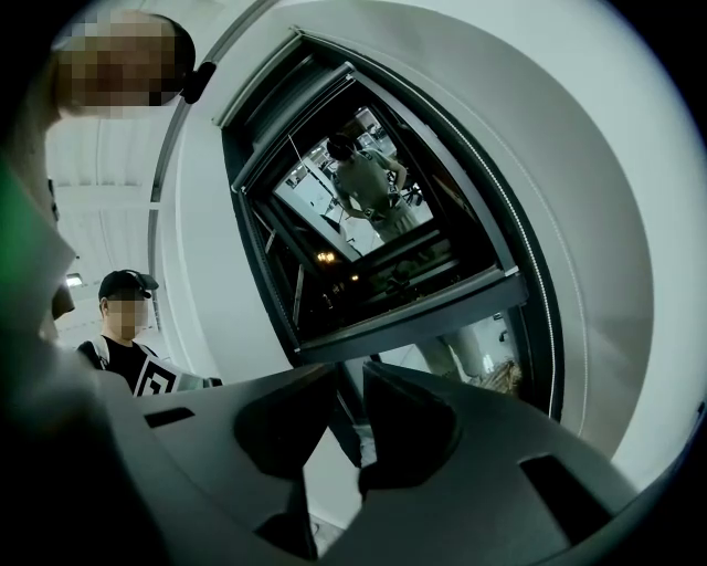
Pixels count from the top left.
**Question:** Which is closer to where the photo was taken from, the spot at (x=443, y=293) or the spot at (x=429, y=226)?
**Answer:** the spot at (x=443, y=293)

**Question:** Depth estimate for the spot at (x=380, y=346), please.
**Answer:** 17.5 inches

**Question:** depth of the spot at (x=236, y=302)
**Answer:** 19.8 inches

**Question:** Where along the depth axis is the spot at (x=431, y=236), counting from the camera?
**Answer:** 36.2 inches

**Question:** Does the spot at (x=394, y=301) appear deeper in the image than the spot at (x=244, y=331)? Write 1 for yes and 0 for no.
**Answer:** 1

